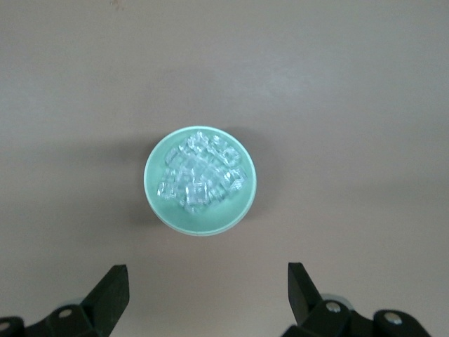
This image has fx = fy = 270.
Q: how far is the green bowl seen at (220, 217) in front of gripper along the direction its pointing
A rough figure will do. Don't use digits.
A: eighteen centimetres
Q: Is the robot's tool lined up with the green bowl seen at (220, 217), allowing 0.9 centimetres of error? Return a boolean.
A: false
